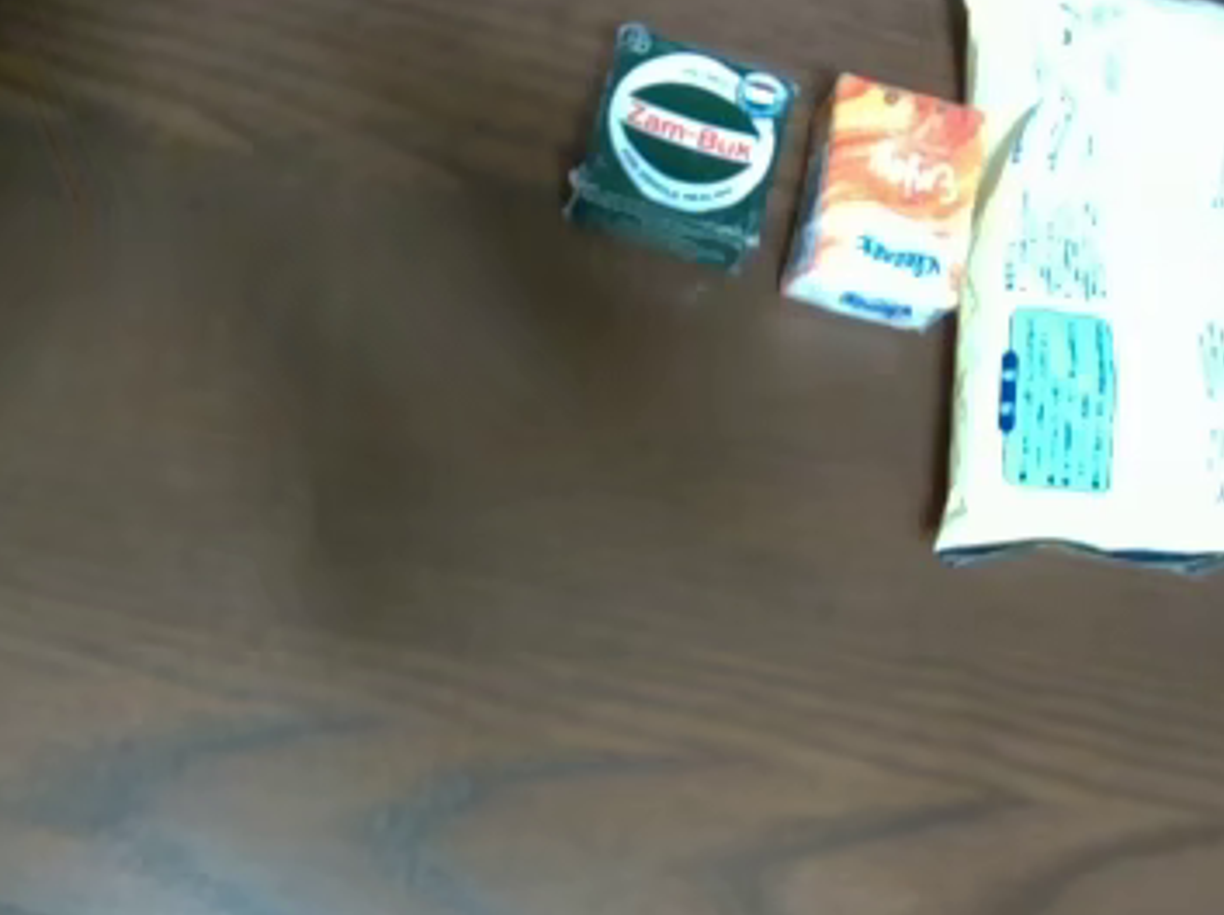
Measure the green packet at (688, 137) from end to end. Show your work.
True size ≈ 6.4 cm
Edges: (653, 244), (715, 56)
Apparent size = √((715 − 653)² + (244 − 56)²) = 198 px
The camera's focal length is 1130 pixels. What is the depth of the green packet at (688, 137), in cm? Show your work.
Distance = focal length × true size / apparent size = 1130 × 6.4 / 198 = 36.5 cm
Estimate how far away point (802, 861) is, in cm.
36.1
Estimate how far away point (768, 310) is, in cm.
38.4
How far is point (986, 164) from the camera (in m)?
0.37
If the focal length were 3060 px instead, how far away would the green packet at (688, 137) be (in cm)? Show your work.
Distance = focal length × true size / apparent size = 3060 × 6.4 / 198 = 98.9 cm
